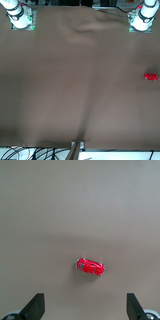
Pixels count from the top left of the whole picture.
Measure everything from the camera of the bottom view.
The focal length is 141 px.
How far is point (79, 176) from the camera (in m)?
0.49
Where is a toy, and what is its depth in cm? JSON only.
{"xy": [90, 267], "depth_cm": 51.5}
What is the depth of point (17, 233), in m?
0.53
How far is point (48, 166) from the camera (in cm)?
48.0
